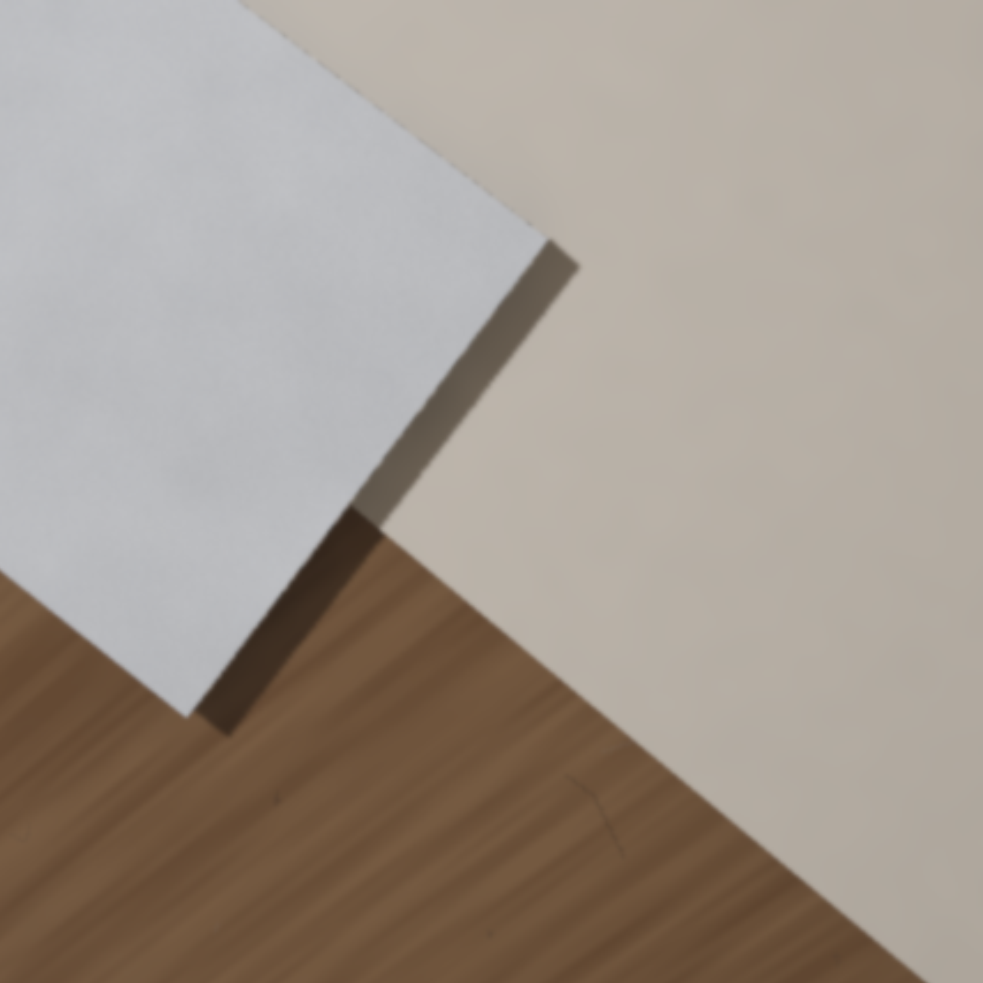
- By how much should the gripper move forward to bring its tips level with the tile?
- Roughly 6.1 inches ahead of the tips.
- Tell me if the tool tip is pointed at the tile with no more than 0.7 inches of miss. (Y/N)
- N.
